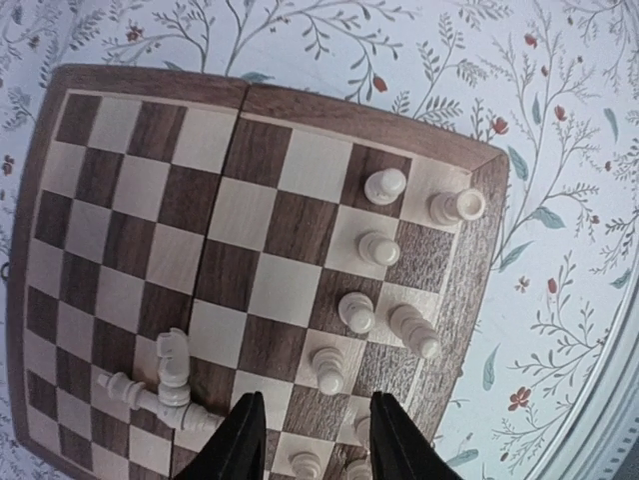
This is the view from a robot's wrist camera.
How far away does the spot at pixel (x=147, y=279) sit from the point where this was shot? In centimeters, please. 15.9
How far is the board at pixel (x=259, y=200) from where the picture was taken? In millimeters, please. 159
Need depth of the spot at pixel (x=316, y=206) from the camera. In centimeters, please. 15.9
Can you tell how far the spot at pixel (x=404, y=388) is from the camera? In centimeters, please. 16.0
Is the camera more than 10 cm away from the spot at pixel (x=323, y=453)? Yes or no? Yes
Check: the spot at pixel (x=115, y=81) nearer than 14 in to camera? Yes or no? Yes
